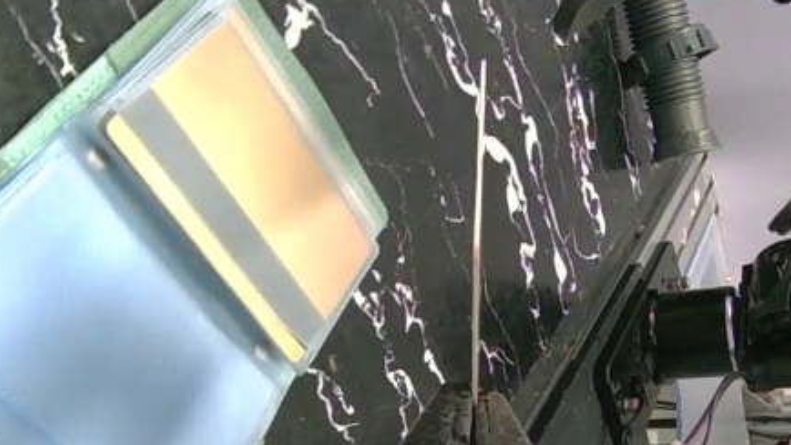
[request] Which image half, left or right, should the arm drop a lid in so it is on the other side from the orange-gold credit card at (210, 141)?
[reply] right
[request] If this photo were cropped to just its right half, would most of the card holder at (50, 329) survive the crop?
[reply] no
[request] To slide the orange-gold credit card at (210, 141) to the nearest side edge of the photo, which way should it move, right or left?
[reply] left
